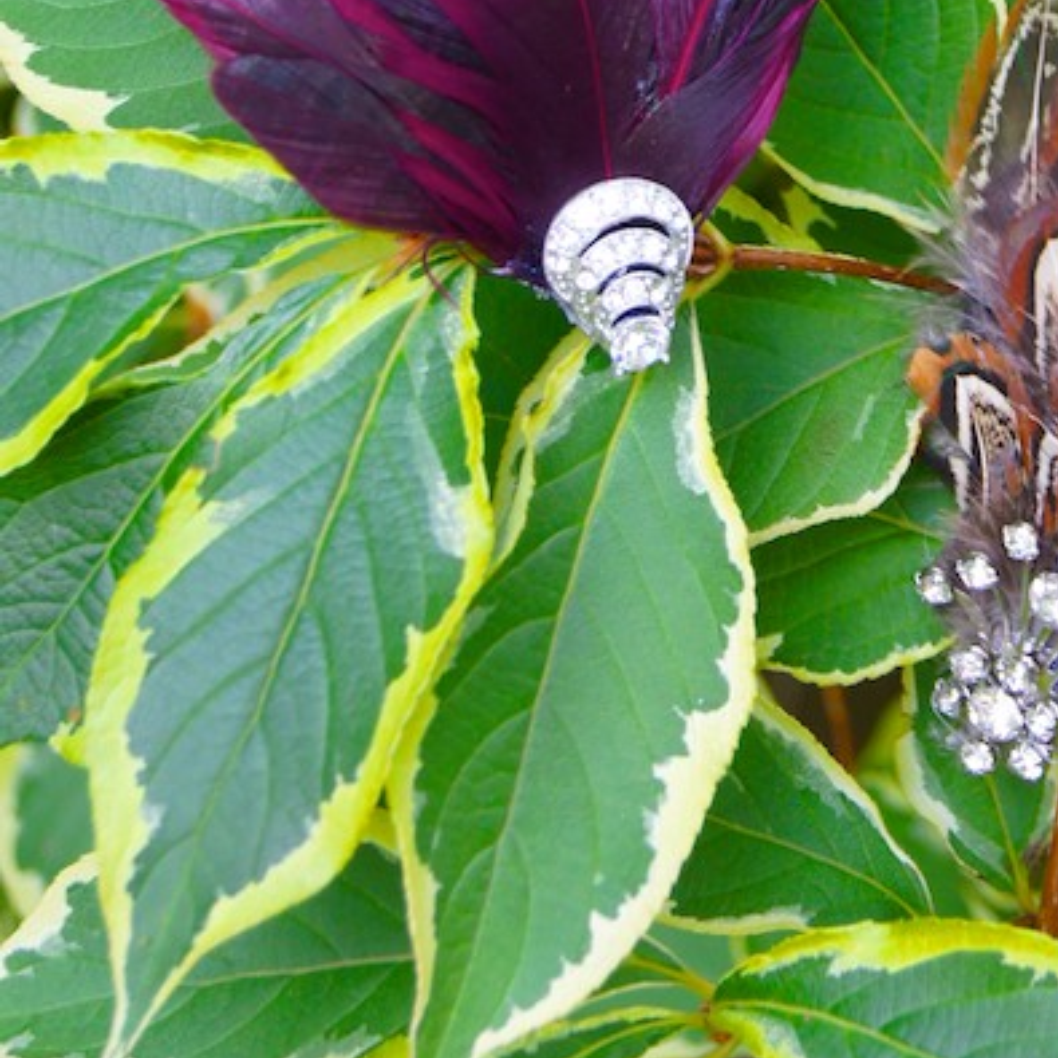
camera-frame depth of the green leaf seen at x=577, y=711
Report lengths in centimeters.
approx. 35.3 cm

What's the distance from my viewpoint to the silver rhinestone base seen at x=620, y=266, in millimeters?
approx. 356 mm

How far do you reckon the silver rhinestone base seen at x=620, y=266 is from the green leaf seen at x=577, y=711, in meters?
approx. 0.047 m

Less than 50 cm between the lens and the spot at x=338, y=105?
yep

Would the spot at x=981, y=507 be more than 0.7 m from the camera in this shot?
nope

